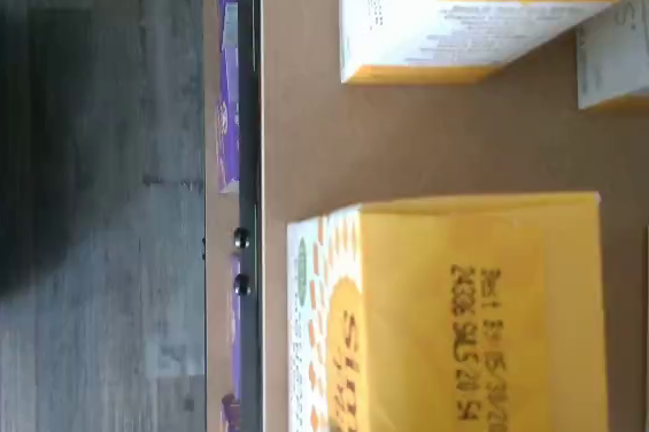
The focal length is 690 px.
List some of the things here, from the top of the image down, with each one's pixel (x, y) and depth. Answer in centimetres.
- purple package: [228, 129], 72.0 cm
- purple package: [236, 351], 72.2 cm

